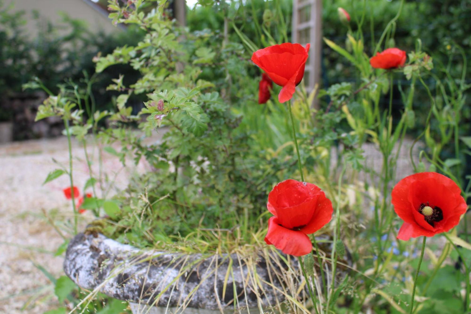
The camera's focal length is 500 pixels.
Which object, the red poppy petal @ (293,202) or the surface at (177,133), has more distance to the camera? the surface at (177,133)
The red poppy flower @ (426,204) or the green flower stem @ (335,239): which one is farther away from the camera? the green flower stem
From the camera, how far is the stone planter @ (181,276), in millimeters? 665 mm
